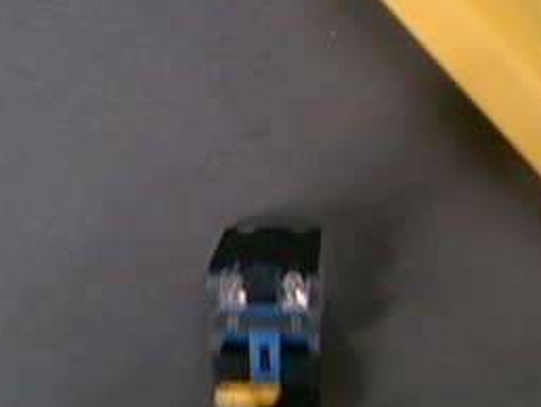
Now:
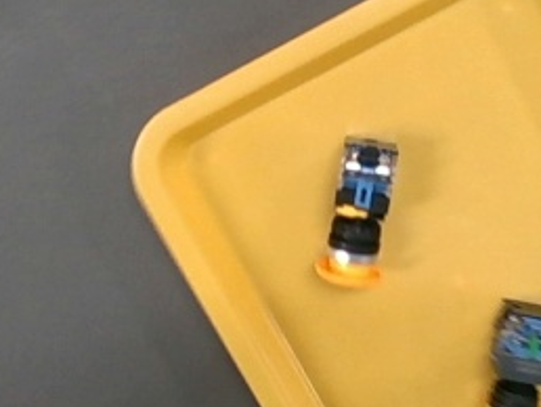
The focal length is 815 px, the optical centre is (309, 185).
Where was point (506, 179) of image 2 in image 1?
out of view
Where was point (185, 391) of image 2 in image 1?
[505, 363]
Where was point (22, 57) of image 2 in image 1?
out of view
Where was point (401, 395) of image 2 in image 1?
out of view
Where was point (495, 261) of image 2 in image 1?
out of view
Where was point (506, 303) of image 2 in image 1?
out of view
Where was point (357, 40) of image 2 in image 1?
out of view
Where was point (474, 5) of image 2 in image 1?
out of view
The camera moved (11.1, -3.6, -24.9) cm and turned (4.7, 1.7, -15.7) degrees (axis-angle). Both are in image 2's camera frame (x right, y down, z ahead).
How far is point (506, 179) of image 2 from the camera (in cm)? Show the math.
In image 1: out of view, so can't triangulate
Estimated depth ≈ 46.6 cm
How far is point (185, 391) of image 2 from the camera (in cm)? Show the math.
In image 1: (505, 363)
Lens distortion: small
Corrected for the turn = (505, 363) rotated by (-4.7, -1.7, 15.7) degrees = (419, 477)
Parallax in x = 419 − 185 = 234 px
Pixels from centre = 419 − 309 = 110 px
Depth = (focal length × move right − pixels from centre × move ahead) / parallax = (815 × 11.1 − 110 × (-24.9)) / 234 = (9046.5 − (-2739)) / 234 = 11785.5 / 234 = 50.4 cm
